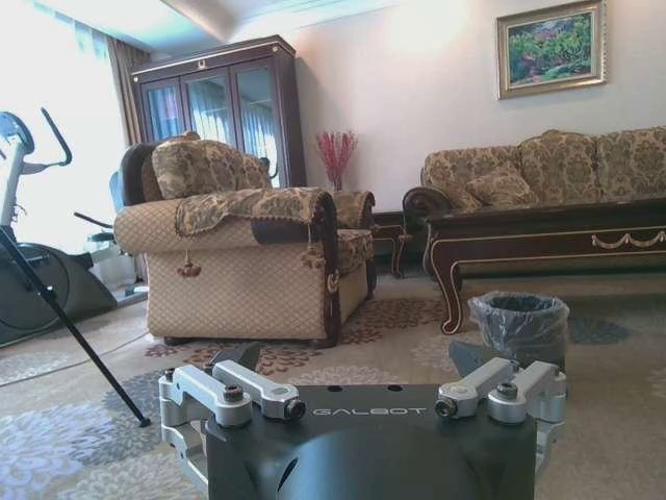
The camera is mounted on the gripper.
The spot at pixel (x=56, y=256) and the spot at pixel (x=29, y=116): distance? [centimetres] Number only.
144.7

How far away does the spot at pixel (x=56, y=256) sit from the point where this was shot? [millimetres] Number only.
2447

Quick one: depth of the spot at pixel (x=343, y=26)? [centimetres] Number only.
371.9

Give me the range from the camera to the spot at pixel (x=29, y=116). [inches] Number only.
123.3

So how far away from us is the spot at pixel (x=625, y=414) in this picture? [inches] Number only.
40.9

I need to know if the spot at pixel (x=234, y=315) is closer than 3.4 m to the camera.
yes

